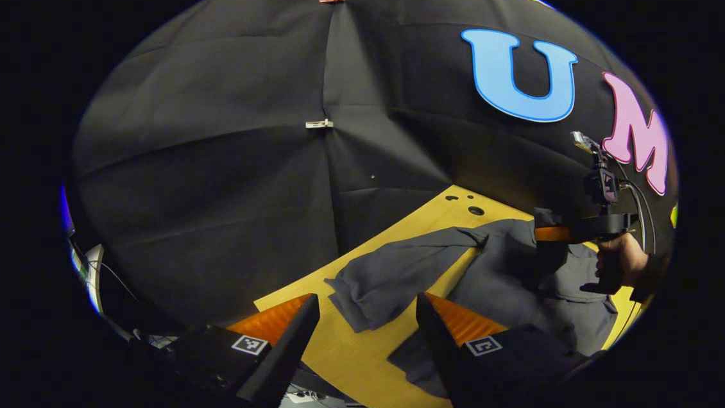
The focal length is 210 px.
Query: For my depth test, please say which of the point at (235, 278) and the point at (237, 147) is the farther object.
Result: point at (235, 278)
Query: Does the point at (336, 265) or the point at (437, 196) sit farther from the camera?
Result: point at (437, 196)
Query: How far away from the viewer does the point at (496, 238) sit in cm? Leave out the unit.
Result: 41
Query: The point at (213, 214) is how far from the camera in cm? Leave out the unit.
Result: 53
Query: Give the depth of the point at (424, 218) relative to the camera. Use cm. Leave out the unit.
Result: 53
